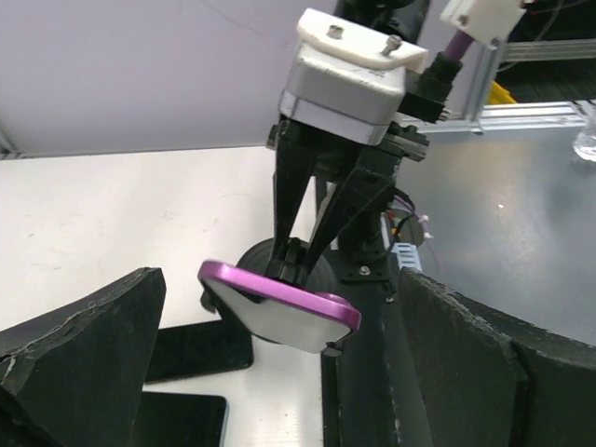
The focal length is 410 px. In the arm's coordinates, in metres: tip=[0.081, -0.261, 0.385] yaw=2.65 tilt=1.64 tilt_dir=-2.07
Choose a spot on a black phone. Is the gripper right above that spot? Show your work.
Black phone: at (180, 419)
Going straight down, the gripper lands: below the image
Error right in the image ≈ -0.144 m
Error up in the image ≈ 0.072 m
Image right, in the arm's axes = (cos(yaw), sin(yaw)) = (cos(2.65), sin(2.65)) = (-0.882, 0.472)
Image up, in the arm's axes = (-sin(yaw), cos(yaw)) = (-0.472, -0.882)
Move = error right × image right + error up × image up = -0.144 × (-0.882, 0.472) + 0.072 × (-0.472, -0.882) = (0.093, -0.131) m
Target = tip + move = (0.081, -0.261) + (0.093, -0.131) = (0.174, -0.392) m
Distance to move = √(0.093² + (-0.131)²) = 0.161 m
Lined up (within 0.02 m)? 0.161 ≥ 0.02, so no
